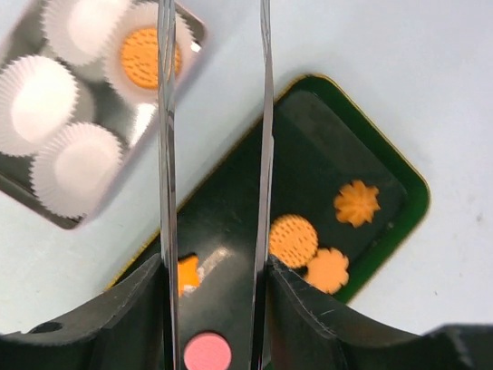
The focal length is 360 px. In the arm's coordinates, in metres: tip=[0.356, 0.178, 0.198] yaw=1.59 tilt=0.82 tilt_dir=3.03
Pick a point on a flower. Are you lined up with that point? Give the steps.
Flower: at (328, 268)
Going straight down, the gripper lands at: (190, 224)
Gap right in the picture: about 0.128 m
Gap up in the picture: about -0.043 m
Picture right, in the arm's axes = (cos(yaw), sin(yaw)) = (cos(1.59), sin(1.59)) = (-0.019, 1.000)
Picture up, in the arm's axes = (-sin(yaw), cos(yaw)) = (-1.000, -0.019)
Move = gap right * picture right + gap up * picture up = 0.128 * (-0.019, 1.000) + (-0.043) * (-1.000, -0.019) = (0.041, 0.129) m
Goal = tip + move = (0.356, 0.178) + (0.041, 0.129) = (0.397, 0.307) m
Length of the move = sqrt(0.041^2 + 0.129^2) = 0.135 m
Lined up (within 0.02 m)? 0.135 >= 0.02, so no
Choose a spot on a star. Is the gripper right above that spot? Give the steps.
Star: at (357, 202)
Going straight down, the gripper lands at: (190, 224)
Gap right in the picture: about 0.156 m
Gap up in the picture: about 0.018 m
Picture right, in the arm's axes = (cos(yaw), sin(yaw)) = (cos(1.59), sin(1.59)) = (-0.019, 1.000)
Picture up, in the arm's axes = (-sin(yaw), cos(yaw)) = (-1.000, -0.019)
Move = gap right * picture right + gap up * picture up = 0.156 * (-0.019, 1.000) + 0.018 * (-1.000, -0.019) = (-0.021, 0.156) m
Goal = tip + move = (0.356, 0.178) + (-0.021, 0.156) = (0.335, 0.334) m
Length of the move = sqrt((-0.021)^2 + 0.156^2) = 0.157 m
Lined up (within 0.02 m)? 0.157 >= 0.02, so no
